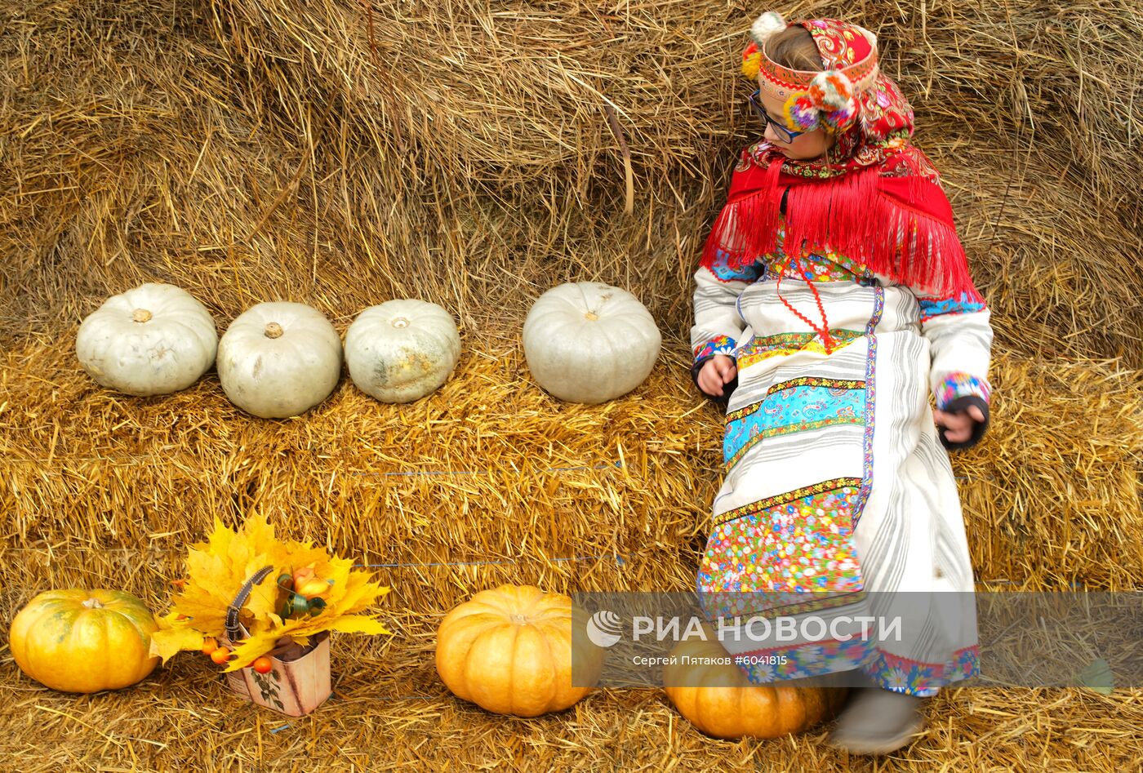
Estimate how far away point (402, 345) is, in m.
2.672
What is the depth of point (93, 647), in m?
2.381
